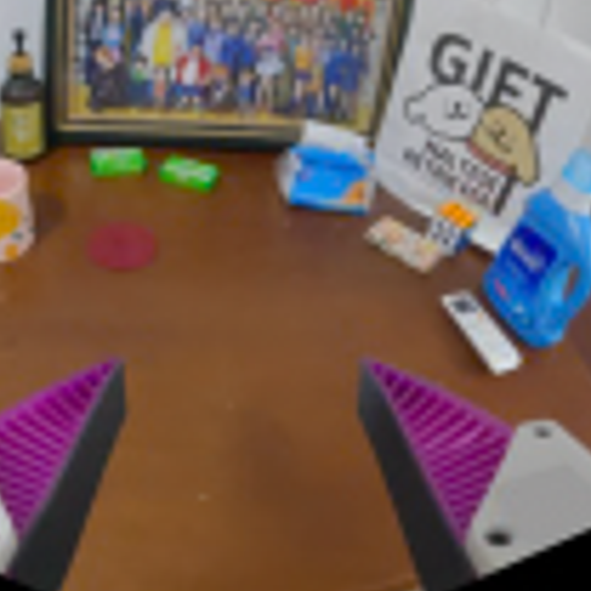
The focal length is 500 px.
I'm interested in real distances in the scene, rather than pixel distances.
Input: What's the length of the vector from point (x=161, y=65) to point (x=508, y=224)? Use a full sentence.
Output: The distance of point (x=161, y=65) from point (x=508, y=224) is about 60.6 centimeters.
Input: What distance separates point (x=531, y=286) from the camera? Use a full sentence.
Output: From the viewpoint of this photo, point (x=531, y=286) is 59.7 centimeters away.
Input: closest to cam between point (x=161, y=65) and point (x=394, y=326)? Use a full sentence.
Output: Of point (x=394, y=326) and point (x=161, y=65), the one nearer the lens is point (x=394, y=326).
Input: I want to know how far point (x=247, y=161) is from the camera. Use a full sentence.
Output: The depth of point (x=247, y=161) is 81.6 centimeters.
Input: Guess how far point (x=508, y=224) is from the lens. Use a full sentence.
Output: Relative to the camera, point (x=508, y=224) sits at a depth of 71.2 centimeters.
Input: Give me the depth of point (x=286, y=207). Use a full sentence.
Output: Point (x=286, y=207) sits 73.6 centimeters from the camera.
